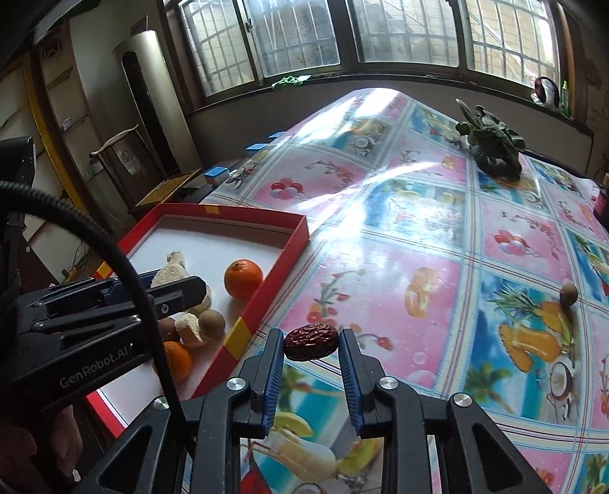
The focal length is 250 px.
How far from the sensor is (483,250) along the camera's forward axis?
0.675 feet

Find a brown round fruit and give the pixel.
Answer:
[569,292]

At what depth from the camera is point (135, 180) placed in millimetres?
1391

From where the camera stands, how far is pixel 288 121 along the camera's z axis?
55.59 inches

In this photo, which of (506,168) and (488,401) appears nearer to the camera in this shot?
(488,401)

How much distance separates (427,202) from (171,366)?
0.322 metres

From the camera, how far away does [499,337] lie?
5.48 inches

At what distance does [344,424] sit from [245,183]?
0.337 m

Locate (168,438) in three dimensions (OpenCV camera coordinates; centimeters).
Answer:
(-4.1, 5.5, 4.8)

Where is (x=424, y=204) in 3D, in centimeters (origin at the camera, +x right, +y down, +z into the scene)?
(14.9, -5.7, 28.0)

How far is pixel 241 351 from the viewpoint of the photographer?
0.175m

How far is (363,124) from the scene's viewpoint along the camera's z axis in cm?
41.1

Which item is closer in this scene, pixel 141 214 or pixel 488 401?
pixel 488 401

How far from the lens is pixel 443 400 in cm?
6.5

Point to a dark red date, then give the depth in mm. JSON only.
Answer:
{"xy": [312, 342], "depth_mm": 116}

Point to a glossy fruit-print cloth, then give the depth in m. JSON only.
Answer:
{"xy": [405, 239], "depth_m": 0.240}

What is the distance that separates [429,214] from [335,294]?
156 millimetres

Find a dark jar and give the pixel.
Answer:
[607, 201]

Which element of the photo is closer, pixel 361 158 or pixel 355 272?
pixel 355 272

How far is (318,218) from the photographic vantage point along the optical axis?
0.296m

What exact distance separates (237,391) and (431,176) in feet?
1.230
